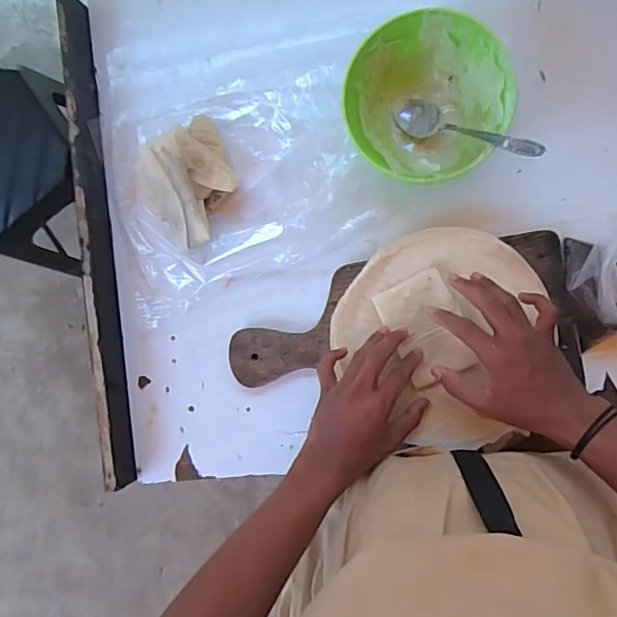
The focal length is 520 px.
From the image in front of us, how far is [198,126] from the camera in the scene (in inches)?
22.17

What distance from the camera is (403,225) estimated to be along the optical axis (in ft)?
1.791

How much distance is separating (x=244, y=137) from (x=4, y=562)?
1.432 metres

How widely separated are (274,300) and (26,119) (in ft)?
2.304

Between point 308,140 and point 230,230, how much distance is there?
129 millimetres

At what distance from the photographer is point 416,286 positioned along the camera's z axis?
519 mm

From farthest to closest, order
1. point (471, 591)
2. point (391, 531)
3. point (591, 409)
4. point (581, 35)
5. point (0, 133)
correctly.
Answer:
1. point (0, 133)
2. point (581, 35)
3. point (591, 409)
4. point (391, 531)
5. point (471, 591)

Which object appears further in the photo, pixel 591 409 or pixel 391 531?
pixel 591 409

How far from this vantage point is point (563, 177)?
522mm

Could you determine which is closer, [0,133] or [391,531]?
[391,531]

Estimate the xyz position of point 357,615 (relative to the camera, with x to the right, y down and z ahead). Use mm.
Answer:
(27, 173, 295)

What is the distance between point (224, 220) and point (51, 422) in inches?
44.37

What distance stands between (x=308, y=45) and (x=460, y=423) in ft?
1.404

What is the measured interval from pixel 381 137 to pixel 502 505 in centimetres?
35.9

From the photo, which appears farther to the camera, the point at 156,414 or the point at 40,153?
the point at 40,153

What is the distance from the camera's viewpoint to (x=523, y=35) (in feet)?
1.727

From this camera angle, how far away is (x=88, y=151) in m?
0.580

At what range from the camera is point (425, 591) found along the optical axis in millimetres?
313

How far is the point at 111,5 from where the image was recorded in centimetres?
59.0

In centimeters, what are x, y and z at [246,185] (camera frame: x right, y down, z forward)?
(-6.8, -13.5, 57.3)

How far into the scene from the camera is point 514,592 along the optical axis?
1.011ft

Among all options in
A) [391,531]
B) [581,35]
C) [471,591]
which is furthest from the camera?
[581,35]

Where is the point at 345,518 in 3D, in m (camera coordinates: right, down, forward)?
(0.032, 0.185, 0.462)
